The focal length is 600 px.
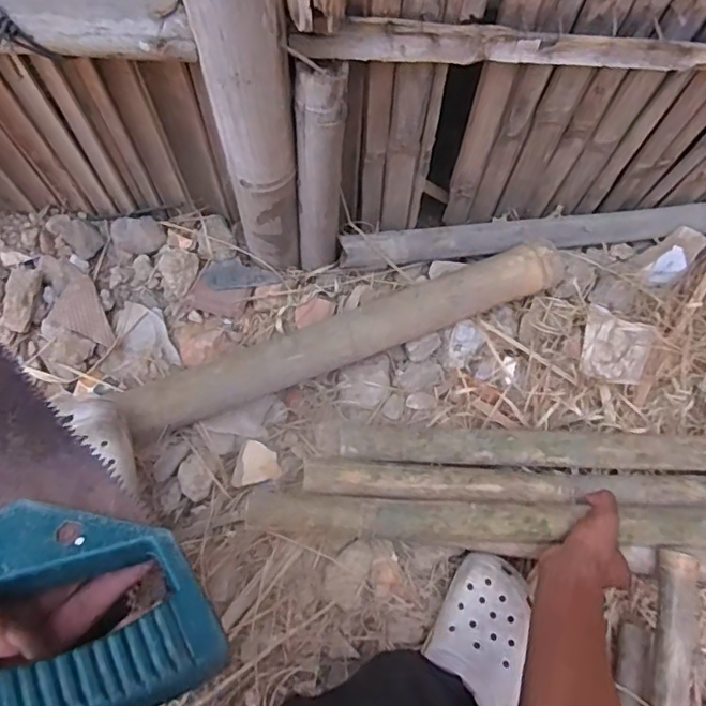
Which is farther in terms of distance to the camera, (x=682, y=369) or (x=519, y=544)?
(x=682, y=369)

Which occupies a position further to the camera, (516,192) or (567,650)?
(516,192)

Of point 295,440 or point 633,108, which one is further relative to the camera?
point 295,440

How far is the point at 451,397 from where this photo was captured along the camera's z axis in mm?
797

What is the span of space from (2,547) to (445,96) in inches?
20.87

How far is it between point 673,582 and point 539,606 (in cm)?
16.6

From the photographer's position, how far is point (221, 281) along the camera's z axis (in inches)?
31.97

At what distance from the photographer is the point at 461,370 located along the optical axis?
805 millimetres

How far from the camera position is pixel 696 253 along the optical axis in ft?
2.739

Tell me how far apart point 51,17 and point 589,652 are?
0.673 meters

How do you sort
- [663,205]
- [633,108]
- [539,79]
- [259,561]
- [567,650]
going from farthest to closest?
[663,205] > [259,561] > [633,108] > [539,79] > [567,650]

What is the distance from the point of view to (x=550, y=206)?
2.711 feet

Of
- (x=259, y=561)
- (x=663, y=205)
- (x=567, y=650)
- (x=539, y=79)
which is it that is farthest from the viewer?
(x=663, y=205)

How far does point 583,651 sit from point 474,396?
0.325 meters

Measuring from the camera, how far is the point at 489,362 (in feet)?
2.647

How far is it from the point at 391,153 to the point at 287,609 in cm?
54.3

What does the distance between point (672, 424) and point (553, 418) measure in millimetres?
150

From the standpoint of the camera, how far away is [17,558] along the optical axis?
270mm

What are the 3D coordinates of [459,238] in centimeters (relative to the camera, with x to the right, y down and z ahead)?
(14.0, -15.6, 79.4)

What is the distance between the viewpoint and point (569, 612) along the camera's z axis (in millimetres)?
554

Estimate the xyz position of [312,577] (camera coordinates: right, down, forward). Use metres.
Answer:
(-0.051, 0.265, 0.742)

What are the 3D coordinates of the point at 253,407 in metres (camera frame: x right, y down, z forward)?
(-0.129, 0.067, 0.768)

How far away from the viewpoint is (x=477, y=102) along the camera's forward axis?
617 millimetres
